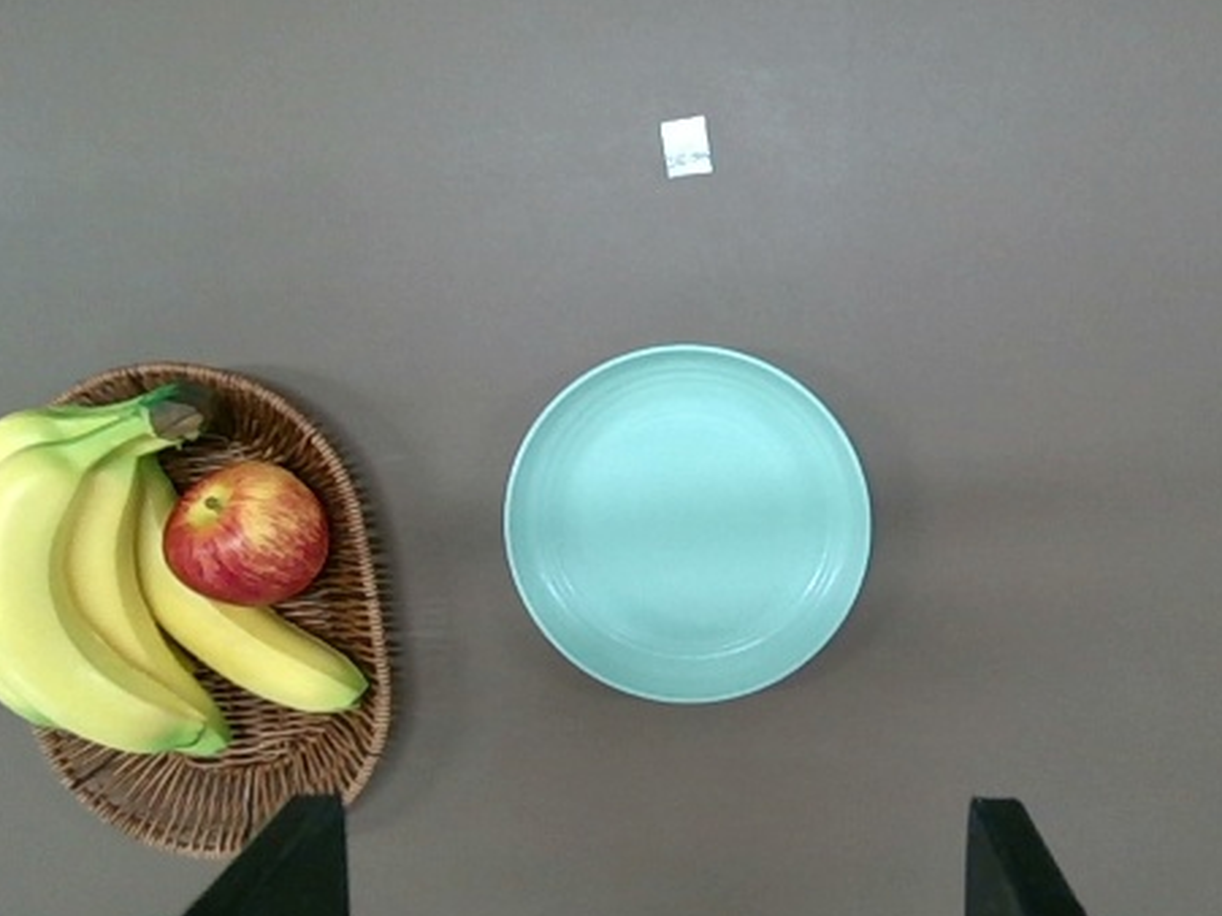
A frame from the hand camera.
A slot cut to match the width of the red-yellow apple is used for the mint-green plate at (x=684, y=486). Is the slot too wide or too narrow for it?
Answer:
too narrow
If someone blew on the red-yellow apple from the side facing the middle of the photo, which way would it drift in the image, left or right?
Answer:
left
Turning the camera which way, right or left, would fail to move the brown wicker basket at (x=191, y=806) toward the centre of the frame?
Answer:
right
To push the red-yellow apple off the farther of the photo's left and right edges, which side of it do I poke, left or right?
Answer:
left
